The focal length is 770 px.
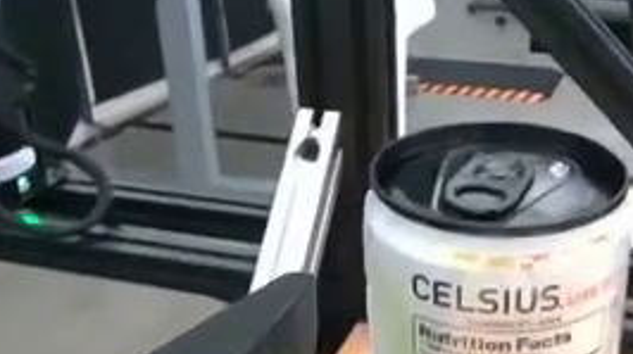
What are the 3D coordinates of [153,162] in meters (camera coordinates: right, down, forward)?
(-0.498, -0.046, 2.551)

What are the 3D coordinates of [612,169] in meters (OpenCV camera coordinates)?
(0.064, -0.001, 0.158)

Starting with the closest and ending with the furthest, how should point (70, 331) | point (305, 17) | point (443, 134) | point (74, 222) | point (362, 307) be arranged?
1. point (443, 134)
2. point (305, 17)
3. point (362, 307)
4. point (74, 222)
5. point (70, 331)

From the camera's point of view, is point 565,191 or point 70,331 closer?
point 565,191

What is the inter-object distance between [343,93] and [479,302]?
19.8cm

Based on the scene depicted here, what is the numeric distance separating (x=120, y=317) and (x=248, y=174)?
0.695 meters

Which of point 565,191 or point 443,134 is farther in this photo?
point 443,134

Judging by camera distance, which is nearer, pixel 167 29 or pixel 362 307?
pixel 362 307

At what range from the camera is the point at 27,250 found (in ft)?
1.493

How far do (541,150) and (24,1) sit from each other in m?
2.444

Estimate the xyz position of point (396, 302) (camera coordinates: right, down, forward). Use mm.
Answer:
(16, 25, 155)

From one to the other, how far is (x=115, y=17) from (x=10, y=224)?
244.2cm

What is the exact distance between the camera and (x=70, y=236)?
1.465 ft

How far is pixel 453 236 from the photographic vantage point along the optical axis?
0.141 meters

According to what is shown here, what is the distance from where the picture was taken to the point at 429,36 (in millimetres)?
3567

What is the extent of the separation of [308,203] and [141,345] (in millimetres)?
1529

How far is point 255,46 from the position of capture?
340.6cm

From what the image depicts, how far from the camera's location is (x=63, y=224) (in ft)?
1.471

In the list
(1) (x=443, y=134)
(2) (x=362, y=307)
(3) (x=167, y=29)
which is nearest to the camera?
(1) (x=443, y=134)

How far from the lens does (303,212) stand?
32.6cm

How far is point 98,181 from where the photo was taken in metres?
0.458

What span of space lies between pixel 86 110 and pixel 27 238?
2302 millimetres

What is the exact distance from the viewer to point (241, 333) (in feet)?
0.277
